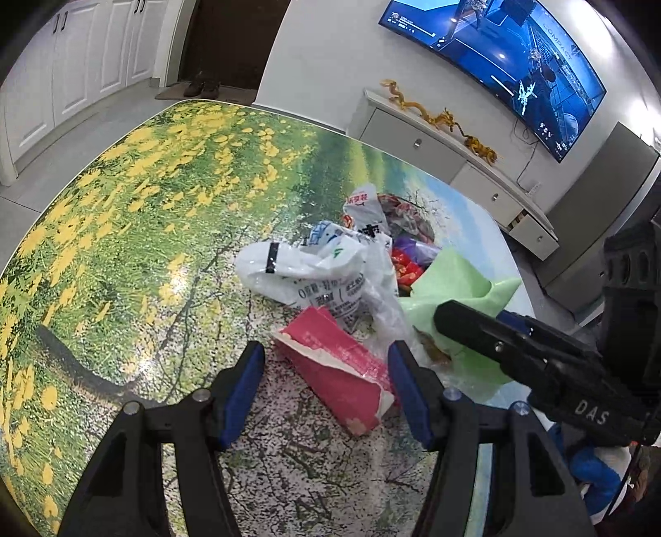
**Question:** Which is more close to camera, the spot at <459, 369> or the spot at <362, 489>?
**Answer:** the spot at <362, 489>

**Question:** What distance is the spot at <270, 379> from the camera at?
**Answer:** 0.123 m

**Question:** How much distance separates the camera from the spot at <411, 187>?
**Answer:** 0.313 m

**Question:** Quick one: depth of the spot at <225, 229>?
**Answer:** 0.168 m

**Question:** In three-dimensional space, how far apart are the spot at <383, 463> and the spot at <362, 489>?
**Answer:** 0.020 m

